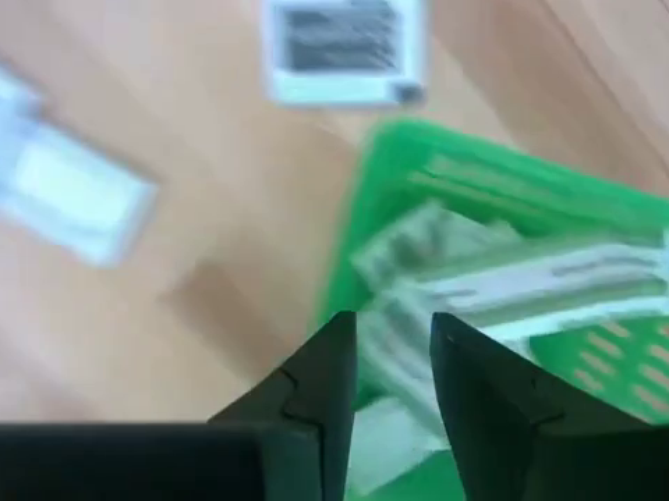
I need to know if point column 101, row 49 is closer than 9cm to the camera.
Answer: nope
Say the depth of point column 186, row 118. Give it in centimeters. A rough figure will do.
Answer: I'd estimate 15cm.
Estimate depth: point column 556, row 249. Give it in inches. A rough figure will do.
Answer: Estimated at 5in.
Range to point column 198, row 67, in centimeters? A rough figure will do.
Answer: Looks like 15cm.
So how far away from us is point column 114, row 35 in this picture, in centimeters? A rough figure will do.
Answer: Its depth is about 15cm.
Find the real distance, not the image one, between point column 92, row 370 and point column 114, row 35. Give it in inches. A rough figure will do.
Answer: approx 5in
